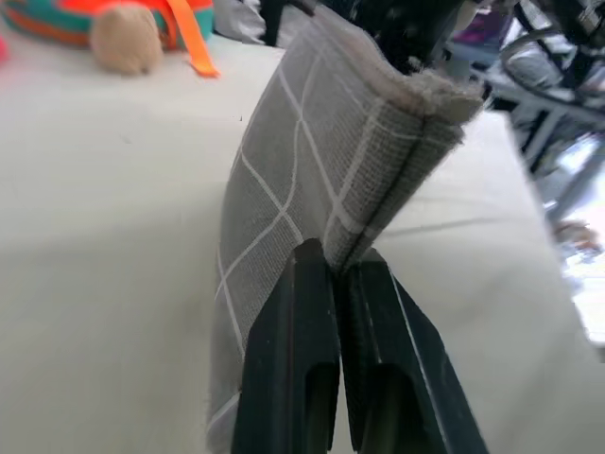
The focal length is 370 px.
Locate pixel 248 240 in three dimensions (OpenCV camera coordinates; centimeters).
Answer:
(-1.9, 0.4, 13.4)

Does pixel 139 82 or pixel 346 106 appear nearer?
pixel 346 106

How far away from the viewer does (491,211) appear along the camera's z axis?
0.314m

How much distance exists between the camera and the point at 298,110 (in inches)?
4.77

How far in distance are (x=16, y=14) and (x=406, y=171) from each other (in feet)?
1.838

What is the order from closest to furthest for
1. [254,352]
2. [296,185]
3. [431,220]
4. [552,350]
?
[254,352], [296,185], [552,350], [431,220]

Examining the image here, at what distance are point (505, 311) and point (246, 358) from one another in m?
0.202

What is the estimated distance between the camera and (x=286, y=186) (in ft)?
0.396

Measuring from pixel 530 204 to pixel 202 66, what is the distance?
394 millimetres

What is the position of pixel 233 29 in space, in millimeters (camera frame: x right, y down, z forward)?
(-120, -366, 677)

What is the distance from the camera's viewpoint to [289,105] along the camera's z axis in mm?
129

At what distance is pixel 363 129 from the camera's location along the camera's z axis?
70 mm

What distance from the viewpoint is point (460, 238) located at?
0.879ft

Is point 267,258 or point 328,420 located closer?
point 328,420

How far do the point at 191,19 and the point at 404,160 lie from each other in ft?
1.741

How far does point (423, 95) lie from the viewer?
0.060 m

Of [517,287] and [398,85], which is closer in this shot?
[398,85]

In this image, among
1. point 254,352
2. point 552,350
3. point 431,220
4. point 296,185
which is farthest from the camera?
point 431,220

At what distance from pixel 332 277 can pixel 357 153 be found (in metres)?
0.024

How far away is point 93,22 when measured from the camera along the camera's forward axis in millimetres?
413

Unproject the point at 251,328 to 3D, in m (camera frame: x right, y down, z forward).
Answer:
(-0.008, 0.018, 0.066)

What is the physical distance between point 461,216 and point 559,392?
0.150m

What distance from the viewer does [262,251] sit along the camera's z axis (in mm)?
124
